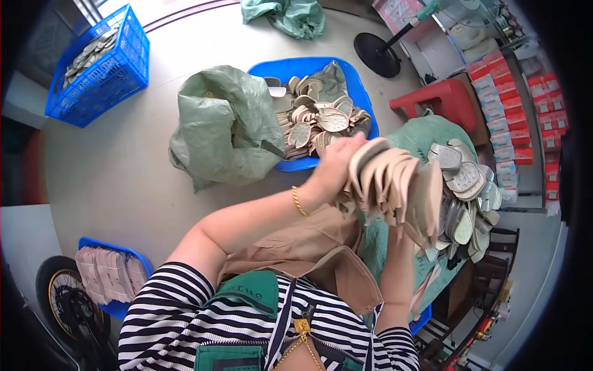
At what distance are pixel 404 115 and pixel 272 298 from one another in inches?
49.67

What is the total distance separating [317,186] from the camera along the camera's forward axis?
24.5 cm

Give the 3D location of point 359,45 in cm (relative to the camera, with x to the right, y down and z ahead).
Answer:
(52.6, -92.8, 101.3)

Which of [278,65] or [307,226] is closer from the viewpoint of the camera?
[307,226]

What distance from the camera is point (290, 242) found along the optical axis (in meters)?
0.445

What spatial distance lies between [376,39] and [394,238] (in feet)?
4.633

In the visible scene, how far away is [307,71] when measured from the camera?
85.1 centimetres

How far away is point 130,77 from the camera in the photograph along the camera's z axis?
2.114 feet

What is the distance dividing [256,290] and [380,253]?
341 millimetres

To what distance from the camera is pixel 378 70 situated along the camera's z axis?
3.348ft

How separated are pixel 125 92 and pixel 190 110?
90.9cm

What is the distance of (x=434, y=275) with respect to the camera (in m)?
0.436

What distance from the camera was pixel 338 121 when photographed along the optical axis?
2.505 feet

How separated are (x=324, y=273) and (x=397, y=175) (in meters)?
0.271

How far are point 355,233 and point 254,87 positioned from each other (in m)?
0.569

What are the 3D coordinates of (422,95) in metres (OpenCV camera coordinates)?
(0.788, -0.471, 0.795)

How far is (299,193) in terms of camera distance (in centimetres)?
25.5

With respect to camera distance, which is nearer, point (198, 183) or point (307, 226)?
point (307, 226)

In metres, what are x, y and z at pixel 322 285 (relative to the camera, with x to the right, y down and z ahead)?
(0.086, 0.242, 0.372)

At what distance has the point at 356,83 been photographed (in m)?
0.836
